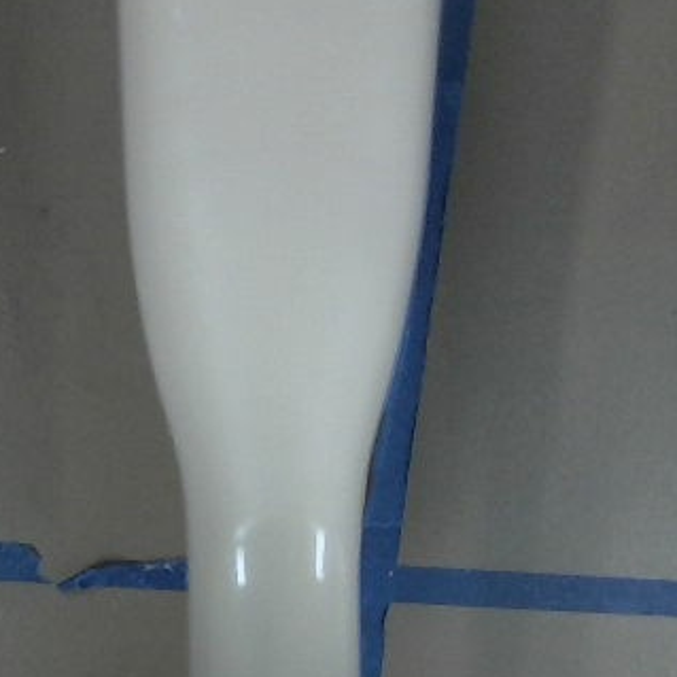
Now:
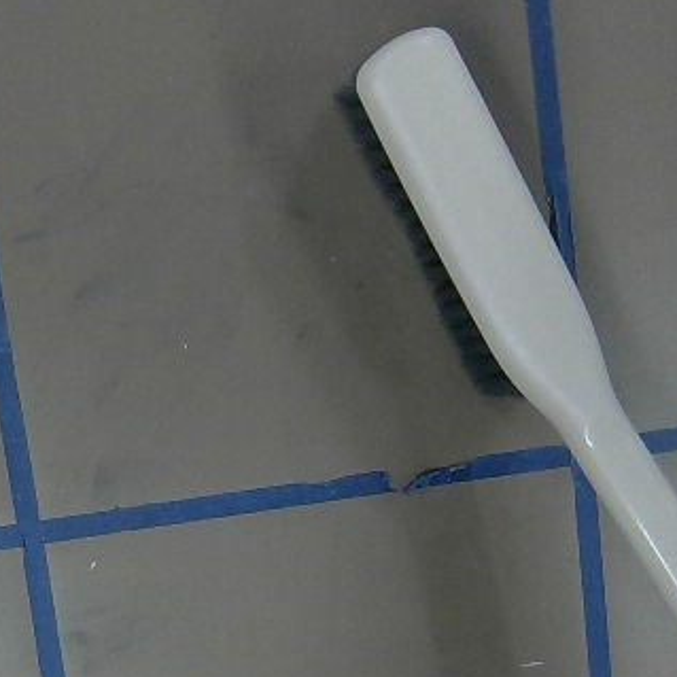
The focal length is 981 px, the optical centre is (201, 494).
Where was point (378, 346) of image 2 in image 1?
[59, 330]
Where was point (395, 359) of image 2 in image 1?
[86, 360]
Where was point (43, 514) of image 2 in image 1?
out of view
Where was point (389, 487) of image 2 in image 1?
[36, 574]
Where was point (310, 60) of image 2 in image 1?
out of view
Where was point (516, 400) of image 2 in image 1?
hidden
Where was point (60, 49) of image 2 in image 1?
out of view
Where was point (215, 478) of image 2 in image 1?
out of view
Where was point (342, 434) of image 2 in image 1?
out of view
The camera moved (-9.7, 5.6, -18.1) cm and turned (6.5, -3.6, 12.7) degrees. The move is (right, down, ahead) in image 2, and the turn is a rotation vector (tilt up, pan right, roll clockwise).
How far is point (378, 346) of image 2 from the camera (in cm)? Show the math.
In image 1: (59, 330)
Lens distortion: small
With the camera's turn undone = (59, 330) rotated by (-6.5, 3.6, -12.7) degrees = (102, 470)
Shift in x = 102 - 378 = -276 px
Pixels from centre = 102 - 201 = -99 px
Depth = (focal length × move right - pixels from centre × move ahead) / shift = (981 × (-9.7) - (-99) × (-18.1)) / (-276) = (-9515.7 - 1791.9) / (-276) = -11307.6 / (-276) = 41.0 cm
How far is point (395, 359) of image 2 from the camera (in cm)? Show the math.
In image 1: (86, 360)
Lens distortion: small
With the camera's turn undone = (86, 360) rotated by (-6.5, 3.6, -12.7) degrees = (134, 493)
Shift in x = 134 - 395 = -261 px
Pixels from centre = 134 - 201 = -67 px
Depth = (focal length × move right - pixels from centre × move ahead) / shift = (981 × (-9.7) - (-67) × (-18.1)) / (-261) = (-9515.7 - 1212.7) / (-261) = -10728.4 / (-261) = 41.1 cm
